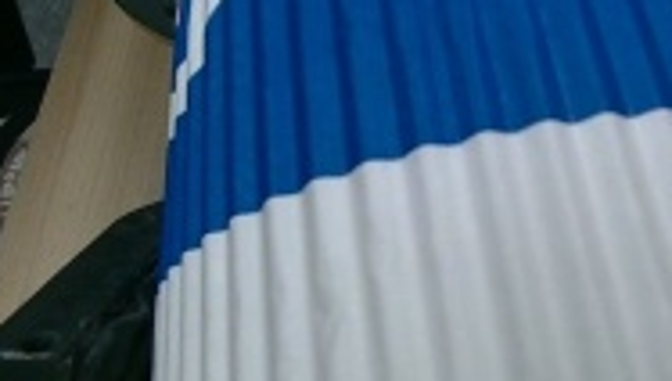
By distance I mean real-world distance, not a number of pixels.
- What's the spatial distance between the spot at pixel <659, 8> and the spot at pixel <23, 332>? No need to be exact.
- approx. 6 cm
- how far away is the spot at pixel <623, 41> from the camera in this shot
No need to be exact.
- approx. 6 cm
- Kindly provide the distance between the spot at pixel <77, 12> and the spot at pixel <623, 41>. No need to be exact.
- approx. 19 cm
